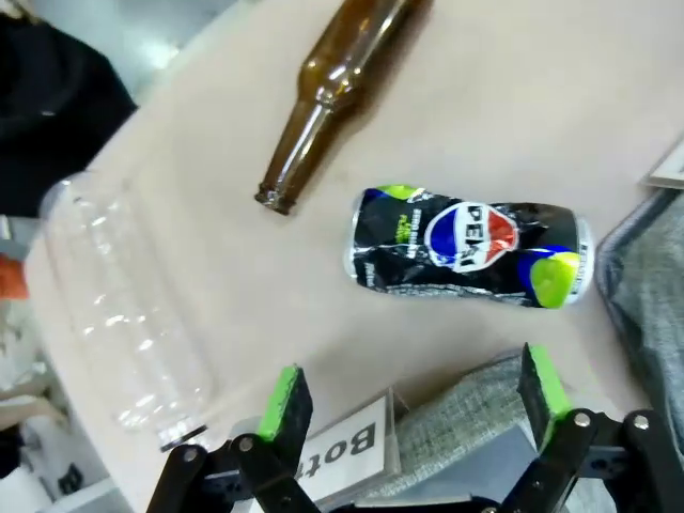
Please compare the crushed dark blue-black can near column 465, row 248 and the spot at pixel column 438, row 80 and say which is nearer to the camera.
The crushed dark blue-black can near column 465, row 248

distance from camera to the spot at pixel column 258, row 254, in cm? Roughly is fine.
Approximately 28 cm

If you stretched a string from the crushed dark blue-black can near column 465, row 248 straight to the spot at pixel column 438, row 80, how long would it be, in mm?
Approximately 133 mm

